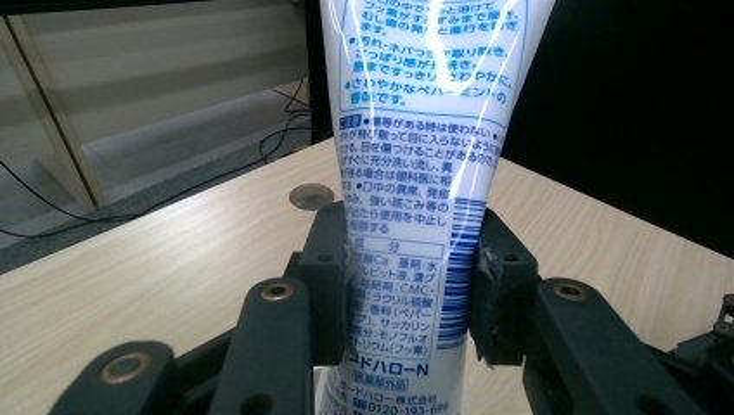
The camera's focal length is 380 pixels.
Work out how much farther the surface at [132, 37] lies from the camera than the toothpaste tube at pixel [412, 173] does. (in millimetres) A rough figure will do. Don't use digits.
one thousand one hundred eight millimetres
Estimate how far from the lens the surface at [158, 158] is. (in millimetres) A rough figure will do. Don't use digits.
one thousand six hundred forty-three millimetres
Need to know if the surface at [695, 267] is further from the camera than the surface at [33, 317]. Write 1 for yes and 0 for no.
1
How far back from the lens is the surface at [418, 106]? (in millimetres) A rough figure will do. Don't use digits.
seventy-six millimetres
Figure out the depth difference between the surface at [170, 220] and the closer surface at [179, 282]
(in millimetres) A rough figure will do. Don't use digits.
fifty-seven millimetres
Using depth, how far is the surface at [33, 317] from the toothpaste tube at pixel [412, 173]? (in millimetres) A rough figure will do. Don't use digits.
three hundred thirty-three millimetres
